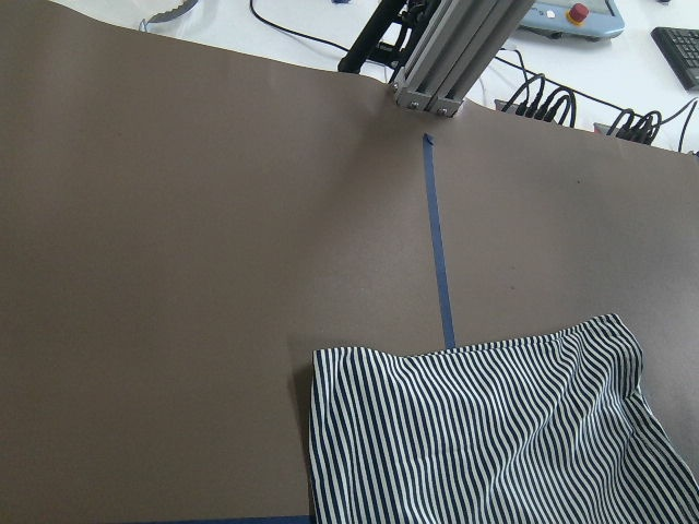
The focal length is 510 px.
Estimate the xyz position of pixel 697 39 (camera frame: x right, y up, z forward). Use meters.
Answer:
(0.644, 0.418, 0.934)

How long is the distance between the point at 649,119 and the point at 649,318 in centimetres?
37.0

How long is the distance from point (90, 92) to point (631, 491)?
55.5 centimetres

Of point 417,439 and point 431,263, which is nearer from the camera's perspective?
point 417,439

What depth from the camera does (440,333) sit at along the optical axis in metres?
0.43

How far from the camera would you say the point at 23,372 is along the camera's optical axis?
32.0 cm

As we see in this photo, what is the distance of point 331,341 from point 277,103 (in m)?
0.23

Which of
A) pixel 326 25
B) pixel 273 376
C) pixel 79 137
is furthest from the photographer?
pixel 326 25

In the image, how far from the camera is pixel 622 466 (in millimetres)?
429

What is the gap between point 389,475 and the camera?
1.180 feet

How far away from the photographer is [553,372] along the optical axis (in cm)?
43.9

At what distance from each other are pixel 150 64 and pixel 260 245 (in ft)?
0.63

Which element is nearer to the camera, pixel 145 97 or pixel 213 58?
pixel 145 97

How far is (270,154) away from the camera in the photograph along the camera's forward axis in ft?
1.47

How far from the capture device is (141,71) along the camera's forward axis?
1.441ft

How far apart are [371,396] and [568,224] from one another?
0.978 feet

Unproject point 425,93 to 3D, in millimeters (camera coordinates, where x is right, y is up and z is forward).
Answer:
(74, 170, 502)

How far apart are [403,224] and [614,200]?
0.27m

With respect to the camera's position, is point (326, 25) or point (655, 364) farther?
point (326, 25)

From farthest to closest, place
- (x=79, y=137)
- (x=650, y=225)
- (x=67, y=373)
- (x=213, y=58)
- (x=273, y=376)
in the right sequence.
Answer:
(x=650, y=225)
(x=213, y=58)
(x=79, y=137)
(x=273, y=376)
(x=67, y=373)

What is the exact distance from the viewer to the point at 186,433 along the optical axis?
13.19 inches

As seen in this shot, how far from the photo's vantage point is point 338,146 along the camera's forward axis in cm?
47.5

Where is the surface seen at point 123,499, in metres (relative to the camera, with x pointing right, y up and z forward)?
(-0.138, -0.143, 0.309)
